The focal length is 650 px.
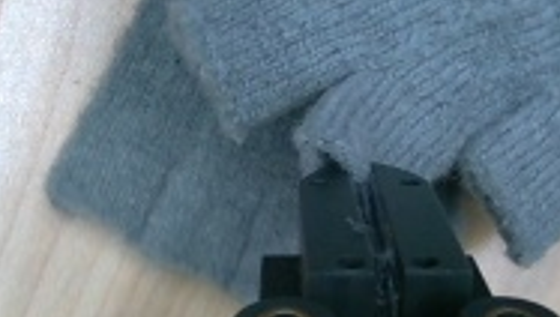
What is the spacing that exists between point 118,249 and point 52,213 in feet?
0.054

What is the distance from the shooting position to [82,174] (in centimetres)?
14.6

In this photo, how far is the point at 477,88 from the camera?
138 mm

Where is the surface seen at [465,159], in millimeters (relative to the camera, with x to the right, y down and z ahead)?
(39, 0, 134)

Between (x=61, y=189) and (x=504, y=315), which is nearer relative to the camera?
(x=504, y=315)

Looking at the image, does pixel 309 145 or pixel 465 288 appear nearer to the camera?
pixel 465 288

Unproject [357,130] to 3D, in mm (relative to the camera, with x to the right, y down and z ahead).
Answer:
(15, -5, 125)

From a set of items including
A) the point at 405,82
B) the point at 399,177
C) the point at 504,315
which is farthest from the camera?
the point at 405,82

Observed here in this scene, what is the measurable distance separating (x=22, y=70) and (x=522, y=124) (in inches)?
4.34

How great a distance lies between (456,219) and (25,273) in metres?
0.097

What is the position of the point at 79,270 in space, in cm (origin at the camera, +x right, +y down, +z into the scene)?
(-4.4, 2.5, 14.5)

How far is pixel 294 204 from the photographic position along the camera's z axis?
13.8cm

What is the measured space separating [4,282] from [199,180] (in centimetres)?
4.9

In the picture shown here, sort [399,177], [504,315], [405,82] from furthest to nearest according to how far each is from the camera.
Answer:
[405,82] > [399,177] > [504,315]

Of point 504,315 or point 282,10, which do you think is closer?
point 504,315

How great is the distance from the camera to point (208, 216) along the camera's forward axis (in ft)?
0.458

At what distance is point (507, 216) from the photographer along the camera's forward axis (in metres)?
0.129

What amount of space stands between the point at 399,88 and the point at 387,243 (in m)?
0.050

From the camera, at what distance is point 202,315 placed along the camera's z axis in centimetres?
14.4

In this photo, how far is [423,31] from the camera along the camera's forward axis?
14.1cm

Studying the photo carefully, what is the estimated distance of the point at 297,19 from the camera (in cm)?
14.0

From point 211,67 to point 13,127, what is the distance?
0.054 meters

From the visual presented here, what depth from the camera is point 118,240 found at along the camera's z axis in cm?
14.6
